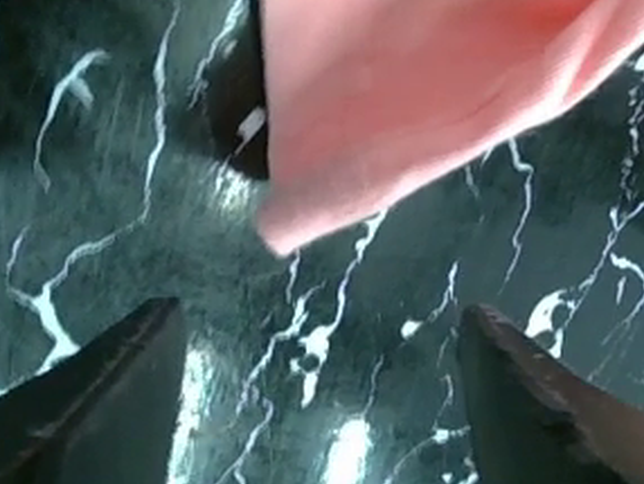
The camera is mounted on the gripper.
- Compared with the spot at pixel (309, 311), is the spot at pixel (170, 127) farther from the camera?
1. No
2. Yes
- 1
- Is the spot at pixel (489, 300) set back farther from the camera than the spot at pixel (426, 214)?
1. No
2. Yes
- 2
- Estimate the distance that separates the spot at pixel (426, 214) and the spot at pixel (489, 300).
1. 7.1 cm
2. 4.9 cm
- 2
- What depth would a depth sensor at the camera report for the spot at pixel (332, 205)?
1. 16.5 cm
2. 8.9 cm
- 1
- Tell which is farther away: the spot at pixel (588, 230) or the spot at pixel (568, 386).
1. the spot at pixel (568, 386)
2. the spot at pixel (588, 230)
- 2
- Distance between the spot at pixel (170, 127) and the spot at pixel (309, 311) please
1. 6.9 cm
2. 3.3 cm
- 1
